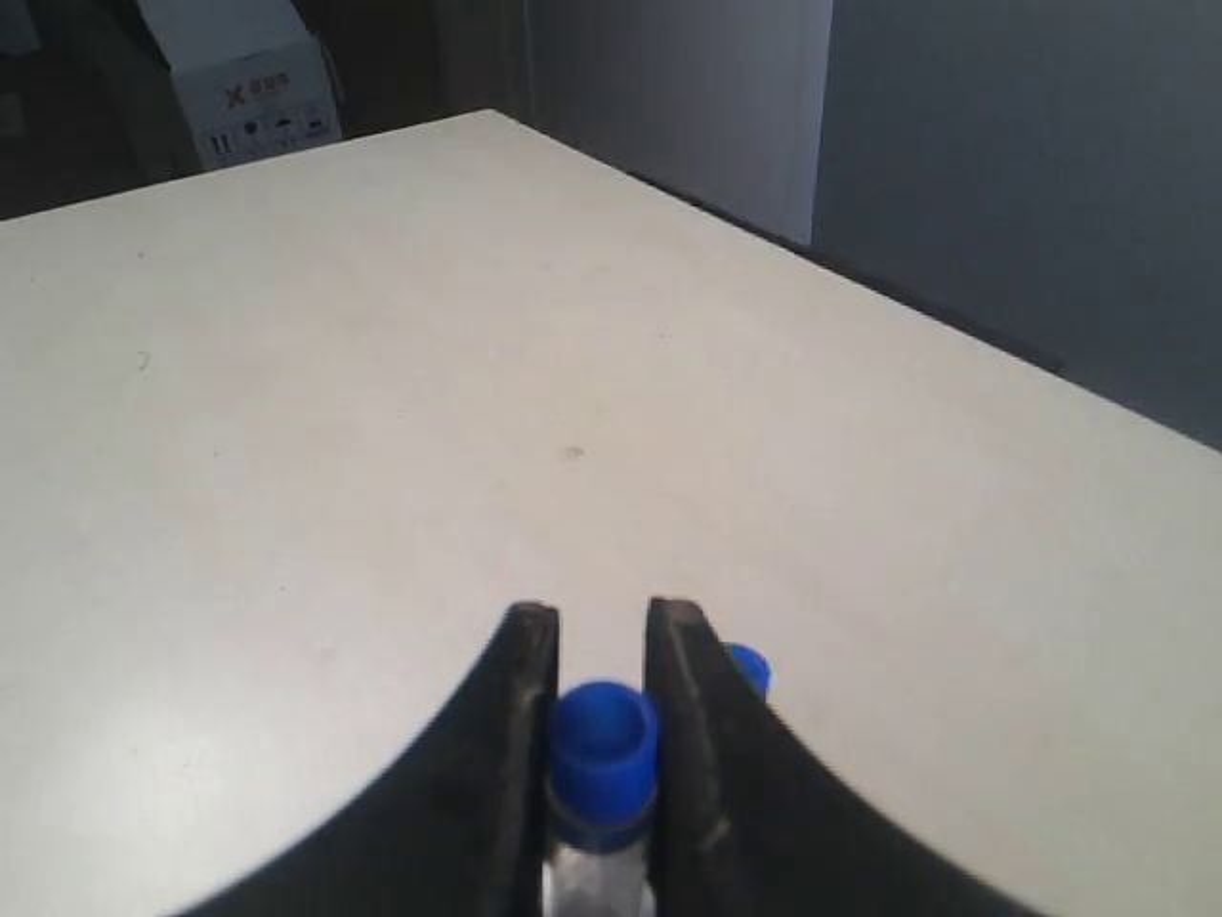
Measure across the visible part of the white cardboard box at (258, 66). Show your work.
Real span ≈ 21.1 cm
Endpoints: (171, 86), (320, 52)
Span in pixels = √((320 - 171)² + (86 - 52)²) = 153 px
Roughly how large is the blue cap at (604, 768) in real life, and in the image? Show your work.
Real span ≈ 1.4 cm
Endpoints: (604, 682), (604, 824)
Span in pixels = 824 - 682 = 142 px
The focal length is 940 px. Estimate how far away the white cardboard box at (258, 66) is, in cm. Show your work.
Distance from the camera = focal length × real span / span in pixels = 940 × 21.1 / 153 = 129.6 cm
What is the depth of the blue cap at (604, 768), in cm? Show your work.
Distance from the camera = focal length × real span / span in pixels = 940 × 1.4 / 142 = 9.3 cm
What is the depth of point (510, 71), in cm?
145.2
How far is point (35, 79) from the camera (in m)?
1.47
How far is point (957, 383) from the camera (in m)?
0.40
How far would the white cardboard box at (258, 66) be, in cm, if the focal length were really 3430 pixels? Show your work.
Distance from the camera = focal length × real span / span in pixels = 3430 × 21.1 / 153 = 473.0 cm
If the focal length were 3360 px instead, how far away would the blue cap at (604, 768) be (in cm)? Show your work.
Distance from the camera = focal length × real span / span in pixels = 3360 × 1.4 / 142 = 33.1 cm
